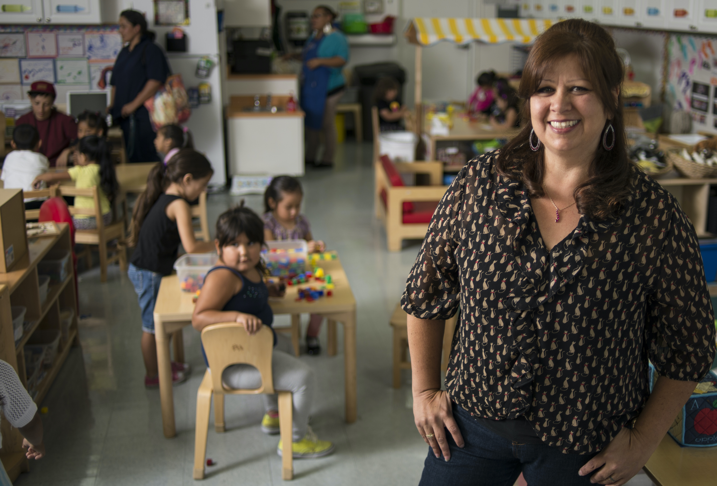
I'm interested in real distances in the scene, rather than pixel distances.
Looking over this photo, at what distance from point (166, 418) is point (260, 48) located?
17.1 feet

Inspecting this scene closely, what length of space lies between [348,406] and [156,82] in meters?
4.05

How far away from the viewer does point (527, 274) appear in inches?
50.5

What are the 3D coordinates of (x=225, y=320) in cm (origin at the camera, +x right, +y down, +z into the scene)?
(-49, 28, 240)

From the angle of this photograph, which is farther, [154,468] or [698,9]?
[698,9]

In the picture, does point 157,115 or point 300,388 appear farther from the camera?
point 157,115

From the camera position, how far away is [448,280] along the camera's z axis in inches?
56.8

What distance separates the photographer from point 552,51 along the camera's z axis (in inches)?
49.9

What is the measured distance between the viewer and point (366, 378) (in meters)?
3.29

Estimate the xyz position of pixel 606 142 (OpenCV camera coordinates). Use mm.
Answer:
(501, -204, 1317)

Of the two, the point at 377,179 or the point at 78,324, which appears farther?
the point at 377,179

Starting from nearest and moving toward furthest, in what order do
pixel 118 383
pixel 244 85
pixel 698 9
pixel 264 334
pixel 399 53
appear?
pixel 264 334 → pixel 118 383 → pixel 698 9 → pixel 244 85 → pixel 399 53

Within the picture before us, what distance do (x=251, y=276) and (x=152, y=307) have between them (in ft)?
2.61

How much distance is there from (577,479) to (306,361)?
2.20 metres

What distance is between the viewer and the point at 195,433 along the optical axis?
279cm

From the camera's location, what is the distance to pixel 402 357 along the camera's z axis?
3254 millimetres

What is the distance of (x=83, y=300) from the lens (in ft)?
13.7

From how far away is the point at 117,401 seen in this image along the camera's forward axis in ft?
10.1

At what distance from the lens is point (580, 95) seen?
4.11 ft

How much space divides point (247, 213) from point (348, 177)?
4881mm

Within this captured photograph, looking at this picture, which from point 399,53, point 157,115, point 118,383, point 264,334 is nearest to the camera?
point 264,334

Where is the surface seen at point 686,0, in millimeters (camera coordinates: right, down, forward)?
(2217, -1638, 4406)

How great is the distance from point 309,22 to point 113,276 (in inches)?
225
